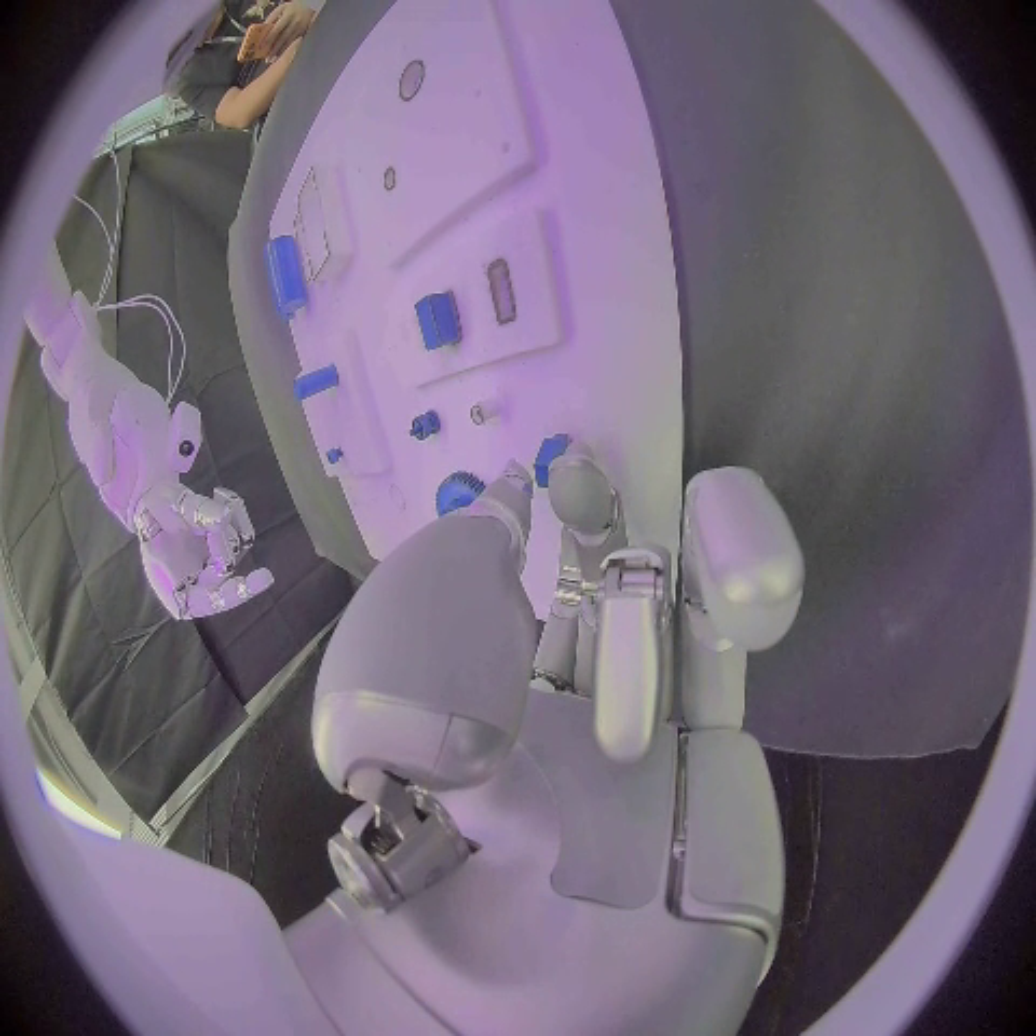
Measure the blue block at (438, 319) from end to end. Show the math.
True size ≈ 2.2 cm
Edges: (432, 294), (445, 344)
Size in the image = √((445 − 432)² + (344 − 294)²) = 52 px
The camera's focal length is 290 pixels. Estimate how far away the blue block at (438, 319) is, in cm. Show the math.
Distance from the camera = focal length × true size / size in the image = 290 × 2.2 / 52 = 12.3 cm
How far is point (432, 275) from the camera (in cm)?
13.7
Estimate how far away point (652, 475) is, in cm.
13.3
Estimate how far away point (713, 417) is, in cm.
11.1
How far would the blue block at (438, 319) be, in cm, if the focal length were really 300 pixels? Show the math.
Distance from the camera = focal length × true size / size in the image = 300 × 2.2 / 52 = 12.7 cm
